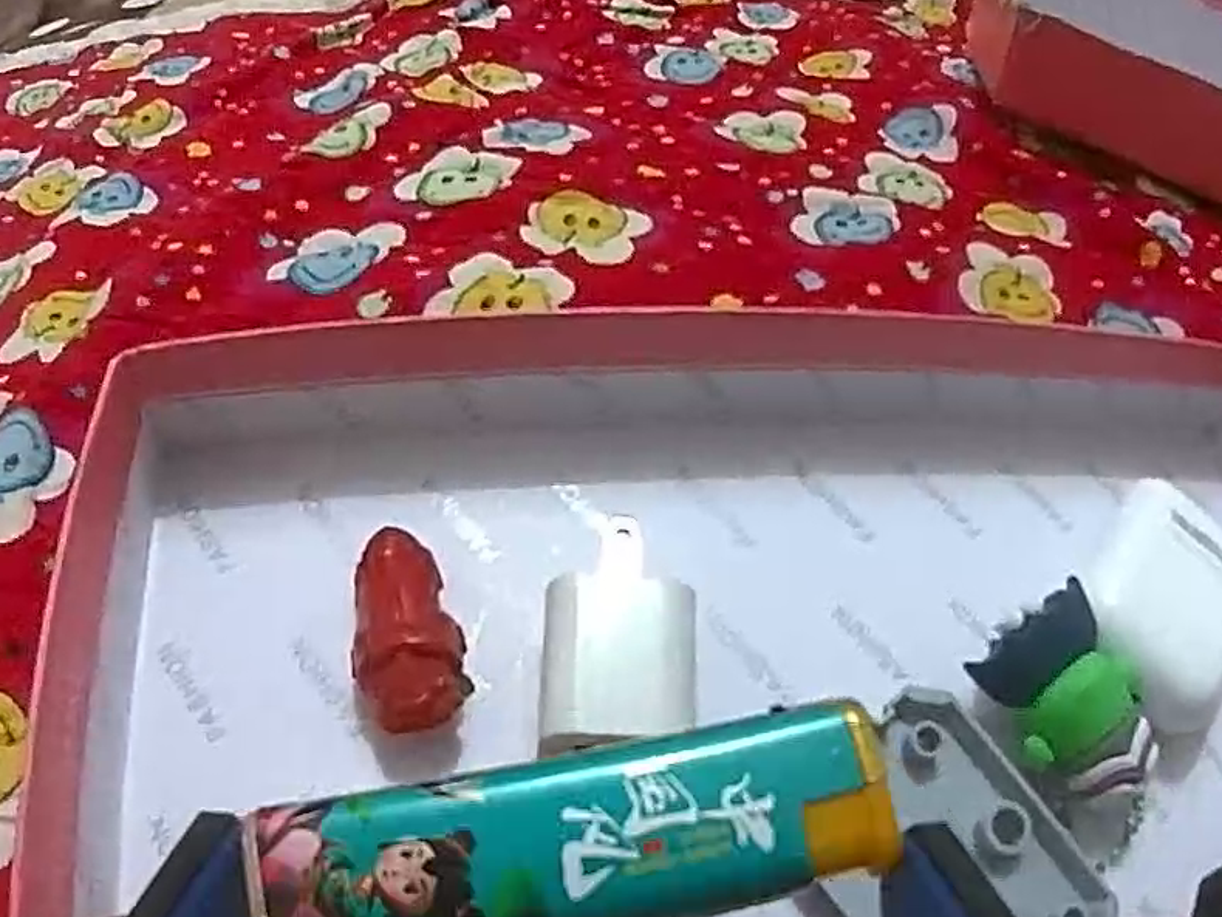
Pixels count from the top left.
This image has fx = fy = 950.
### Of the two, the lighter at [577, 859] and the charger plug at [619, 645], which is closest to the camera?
The lighter.

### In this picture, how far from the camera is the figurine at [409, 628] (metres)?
About 0.160 m.

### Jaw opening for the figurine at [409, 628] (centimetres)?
About 1.9 cm.

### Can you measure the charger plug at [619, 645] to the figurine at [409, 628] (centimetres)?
About 3.7 cm.

